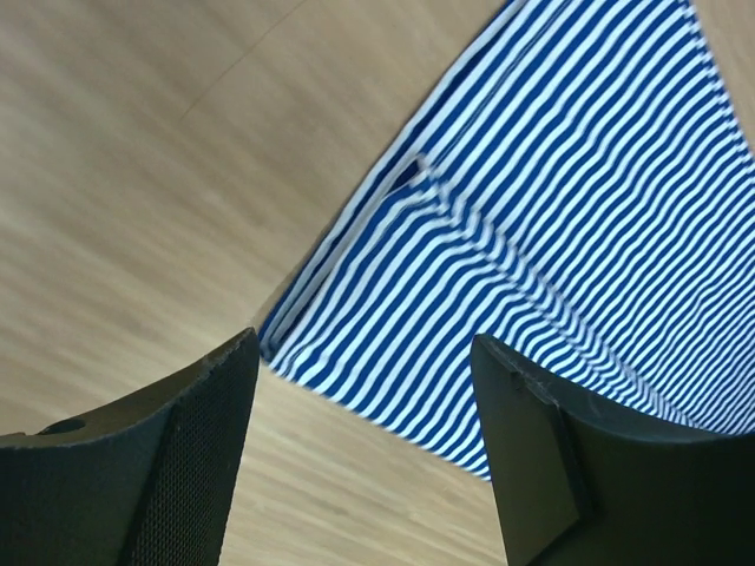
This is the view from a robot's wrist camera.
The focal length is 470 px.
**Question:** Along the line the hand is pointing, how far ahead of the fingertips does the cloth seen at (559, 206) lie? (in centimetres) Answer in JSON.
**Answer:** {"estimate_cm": 11.4}

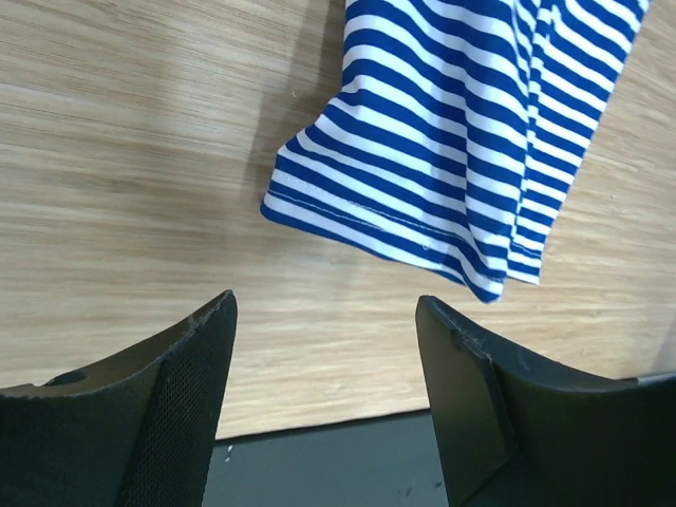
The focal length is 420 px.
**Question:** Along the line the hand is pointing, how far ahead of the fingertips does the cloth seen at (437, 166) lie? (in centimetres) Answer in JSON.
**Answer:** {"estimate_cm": 4.6}

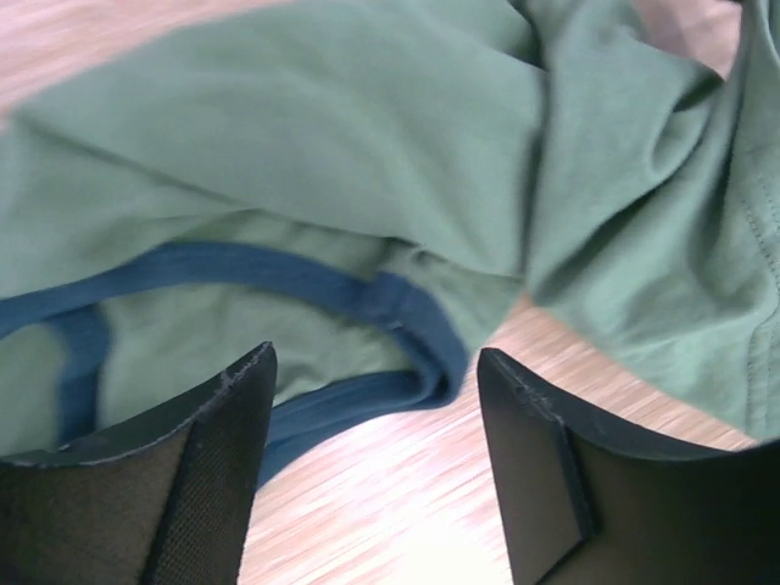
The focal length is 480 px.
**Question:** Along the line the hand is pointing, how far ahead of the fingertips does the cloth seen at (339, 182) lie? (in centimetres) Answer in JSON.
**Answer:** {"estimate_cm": 8.9}

